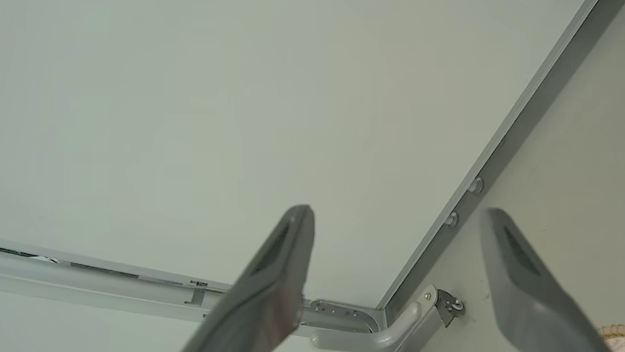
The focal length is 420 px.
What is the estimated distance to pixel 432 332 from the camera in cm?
86.2

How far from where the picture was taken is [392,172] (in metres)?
0.765

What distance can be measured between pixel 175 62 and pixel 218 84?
0.065 m

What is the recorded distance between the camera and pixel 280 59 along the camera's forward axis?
64.9 cm

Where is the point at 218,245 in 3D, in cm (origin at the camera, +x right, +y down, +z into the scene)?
(-18.2, 13.7, 86.5)

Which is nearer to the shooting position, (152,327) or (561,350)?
(561,350)

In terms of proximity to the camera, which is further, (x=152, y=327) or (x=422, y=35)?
(x=152, y=327)

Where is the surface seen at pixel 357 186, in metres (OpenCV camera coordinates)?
(0.086, 0.019, 0.782)

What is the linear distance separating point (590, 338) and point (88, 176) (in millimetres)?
811

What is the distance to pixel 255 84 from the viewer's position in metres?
0.672

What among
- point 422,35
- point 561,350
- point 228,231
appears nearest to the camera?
point 561,350

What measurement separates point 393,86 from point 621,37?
0.366 meters

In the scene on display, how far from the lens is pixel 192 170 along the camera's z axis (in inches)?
29.94

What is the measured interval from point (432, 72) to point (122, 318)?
0.670m

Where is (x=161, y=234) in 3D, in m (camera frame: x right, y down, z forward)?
(-0.281, 0.112, 0.844)

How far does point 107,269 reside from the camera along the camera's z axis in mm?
895

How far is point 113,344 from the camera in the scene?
28.73 inches

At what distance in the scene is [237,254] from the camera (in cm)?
88.4

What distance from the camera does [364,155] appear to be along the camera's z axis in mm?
744

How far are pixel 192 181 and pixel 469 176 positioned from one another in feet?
1.665

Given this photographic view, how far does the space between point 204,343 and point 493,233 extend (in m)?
0.064

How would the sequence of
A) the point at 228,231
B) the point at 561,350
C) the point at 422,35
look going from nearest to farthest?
the point at 561,350 → the point at 422,35 → the point at 228,231
